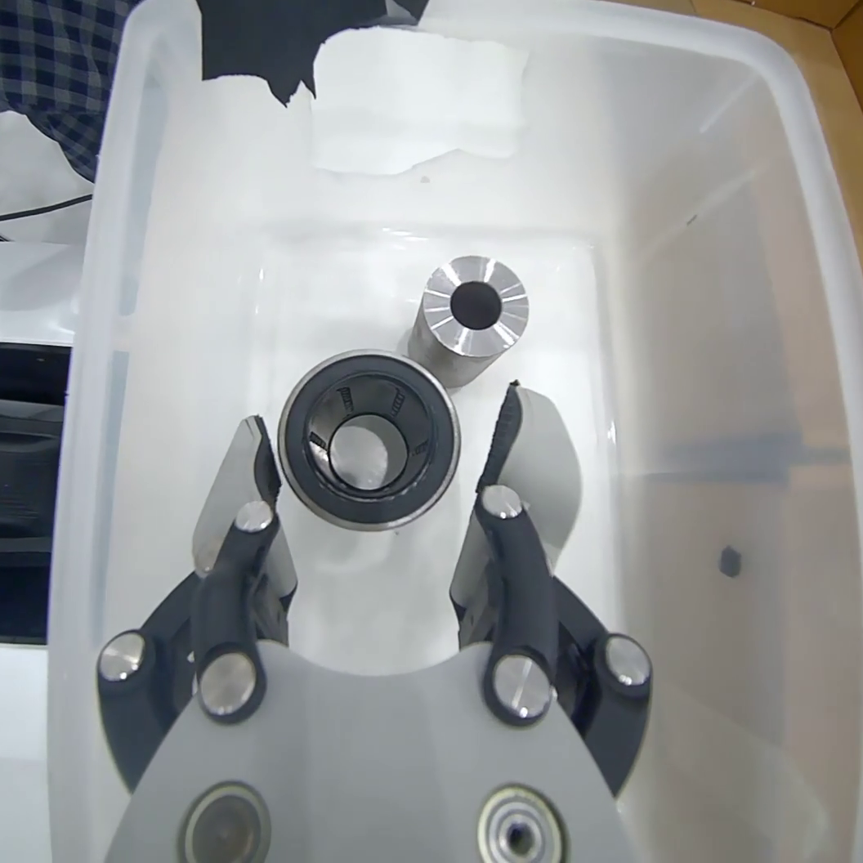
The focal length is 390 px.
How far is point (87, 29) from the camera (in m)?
0.28
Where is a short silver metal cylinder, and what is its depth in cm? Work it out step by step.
Position in the image: (476, 321)
Edge pixels: (425, 286), (506, 350)
Size in the image = sqrt((506 - 425)^2 + (350 - 286)^2) = 103 px
Physical size: about 3.6 cm
Distance from the camera = focal length * physical size / size in the image = 390 * 3.6 / 103 = 13.6 cm
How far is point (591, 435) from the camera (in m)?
0.18
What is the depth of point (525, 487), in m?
0.10
